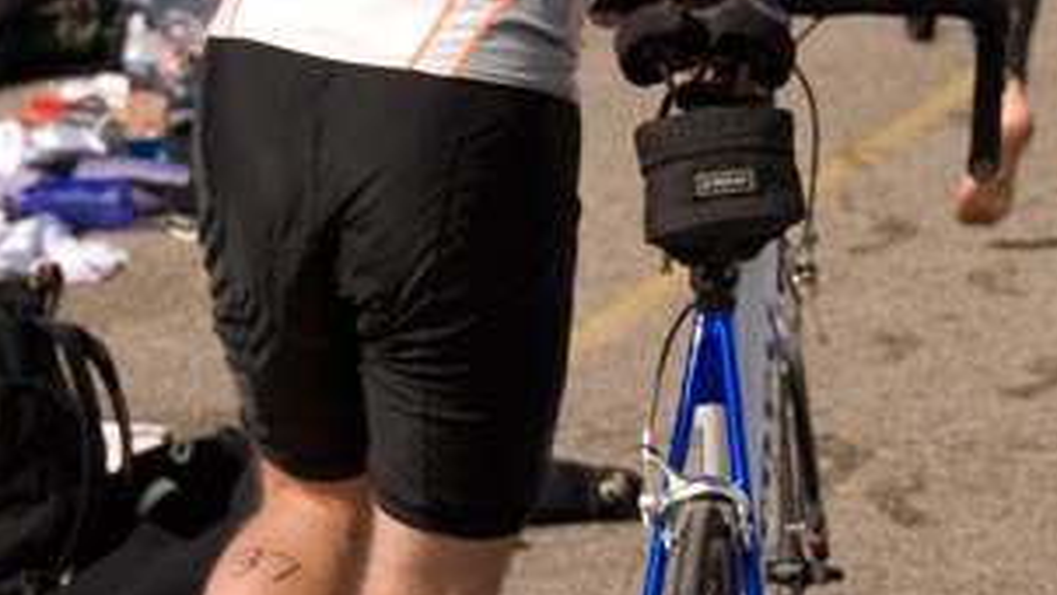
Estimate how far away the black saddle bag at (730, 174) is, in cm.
322.5
